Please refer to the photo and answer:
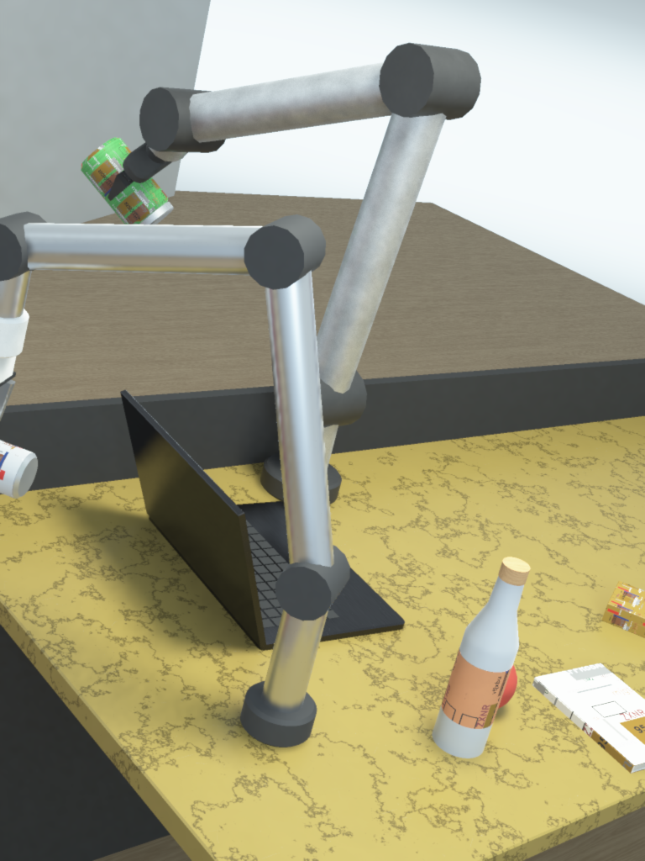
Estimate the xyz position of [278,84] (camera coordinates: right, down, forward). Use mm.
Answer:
(-61, -477, 1764)

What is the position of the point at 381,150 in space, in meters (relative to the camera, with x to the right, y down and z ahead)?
(0.078, -0.371, 1.690)

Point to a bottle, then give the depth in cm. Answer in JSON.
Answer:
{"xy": [482, 667], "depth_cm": 136.2}

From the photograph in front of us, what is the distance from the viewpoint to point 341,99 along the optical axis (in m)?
1.700

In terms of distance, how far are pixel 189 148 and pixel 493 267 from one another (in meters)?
4.817

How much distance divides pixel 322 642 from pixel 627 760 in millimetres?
381

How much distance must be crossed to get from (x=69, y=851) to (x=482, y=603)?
2.861 feet

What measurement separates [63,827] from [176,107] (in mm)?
1156

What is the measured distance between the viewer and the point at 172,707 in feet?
4.493

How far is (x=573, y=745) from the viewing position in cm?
147.8

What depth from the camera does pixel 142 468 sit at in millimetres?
1669

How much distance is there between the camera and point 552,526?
2.017m

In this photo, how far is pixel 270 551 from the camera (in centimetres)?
170.5

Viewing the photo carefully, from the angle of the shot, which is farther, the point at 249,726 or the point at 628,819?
the point at 628,819

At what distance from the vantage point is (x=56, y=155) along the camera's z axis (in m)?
5.198

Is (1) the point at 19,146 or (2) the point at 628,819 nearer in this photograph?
(2) the point at 628,819

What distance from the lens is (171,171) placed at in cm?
628.3

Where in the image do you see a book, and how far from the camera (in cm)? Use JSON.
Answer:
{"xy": [600, 710], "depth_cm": 153.7}

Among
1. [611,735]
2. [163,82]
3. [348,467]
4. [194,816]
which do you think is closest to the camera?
[194,816]
